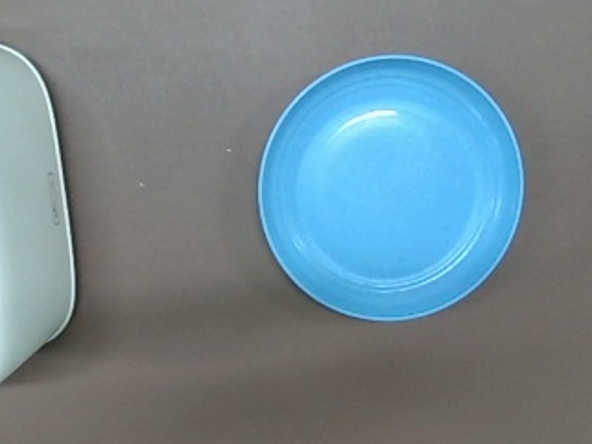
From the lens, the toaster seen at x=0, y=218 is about 40.7 centimetres away.
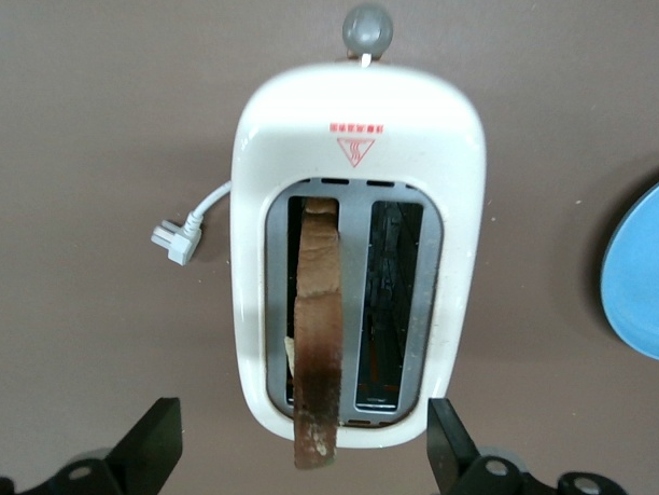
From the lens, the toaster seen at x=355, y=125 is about 18.8 centimetres away.
